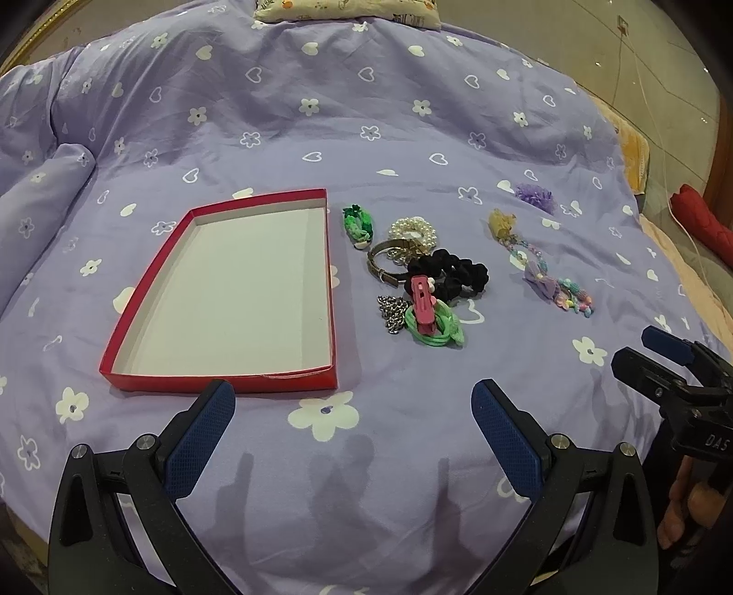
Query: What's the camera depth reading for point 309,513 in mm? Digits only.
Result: 117
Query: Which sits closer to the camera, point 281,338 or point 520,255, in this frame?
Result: point 281,338
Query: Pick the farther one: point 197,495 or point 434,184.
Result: point 434,184
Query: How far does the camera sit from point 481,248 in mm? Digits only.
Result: 322
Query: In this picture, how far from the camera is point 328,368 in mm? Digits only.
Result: 175
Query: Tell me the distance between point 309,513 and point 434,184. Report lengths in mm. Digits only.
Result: 455
